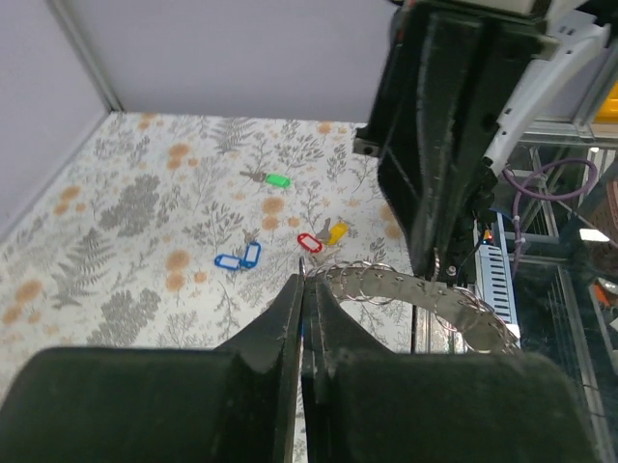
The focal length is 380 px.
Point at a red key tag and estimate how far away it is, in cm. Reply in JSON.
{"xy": [307, 241], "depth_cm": 59.5}
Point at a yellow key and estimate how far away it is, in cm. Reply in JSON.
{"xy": [340, 229], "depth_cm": 60.6}
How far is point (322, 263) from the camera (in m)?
0.571
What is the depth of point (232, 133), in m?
0.789
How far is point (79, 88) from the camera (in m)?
0.823
